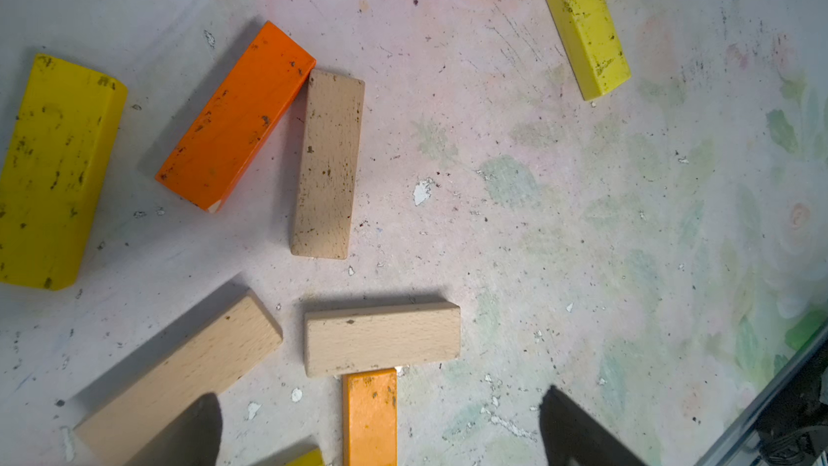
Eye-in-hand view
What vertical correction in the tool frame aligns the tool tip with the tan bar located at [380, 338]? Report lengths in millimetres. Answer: down by 54 mm
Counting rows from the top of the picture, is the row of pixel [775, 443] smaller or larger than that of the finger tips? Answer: larger
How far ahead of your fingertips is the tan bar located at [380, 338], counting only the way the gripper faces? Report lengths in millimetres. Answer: 70 mm
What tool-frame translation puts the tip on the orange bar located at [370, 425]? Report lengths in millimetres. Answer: left by 6 mm; down by 94 mm; forward by 51 mm
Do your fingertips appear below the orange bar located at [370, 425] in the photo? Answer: no
